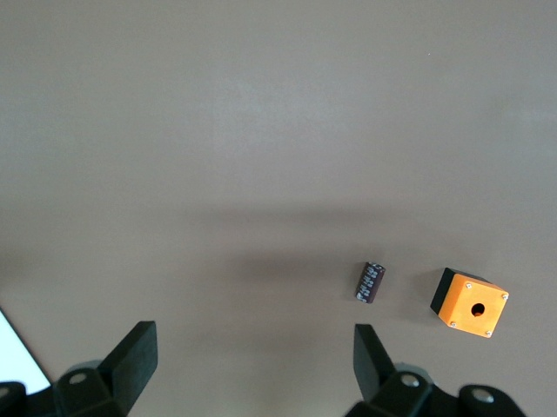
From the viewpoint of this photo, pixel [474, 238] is 55.1 cm away.
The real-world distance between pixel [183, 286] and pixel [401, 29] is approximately 53.2 cm.
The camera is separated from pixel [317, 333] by 57.9 cm.
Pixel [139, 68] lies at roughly 51.0 cm from the camera.
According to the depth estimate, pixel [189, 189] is 54.0 cm from the camera.
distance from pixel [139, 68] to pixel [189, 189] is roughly 19.9 cm
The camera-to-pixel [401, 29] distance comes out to 50.0 cm.
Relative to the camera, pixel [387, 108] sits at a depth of 51.8 cm.
